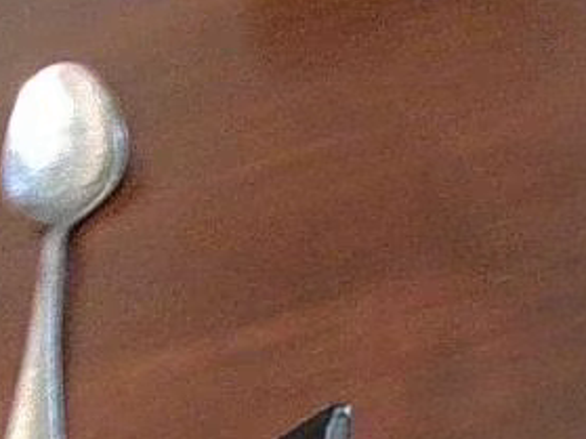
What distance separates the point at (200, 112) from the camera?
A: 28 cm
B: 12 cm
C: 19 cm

A

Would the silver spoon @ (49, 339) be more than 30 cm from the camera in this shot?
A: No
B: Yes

A

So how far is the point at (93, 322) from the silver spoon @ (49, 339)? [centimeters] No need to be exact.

1 cm

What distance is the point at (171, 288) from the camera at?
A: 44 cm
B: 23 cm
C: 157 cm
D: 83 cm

B

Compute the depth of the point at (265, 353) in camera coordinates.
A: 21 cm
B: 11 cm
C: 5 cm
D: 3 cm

A

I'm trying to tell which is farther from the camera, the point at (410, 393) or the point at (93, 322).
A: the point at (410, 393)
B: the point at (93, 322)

B

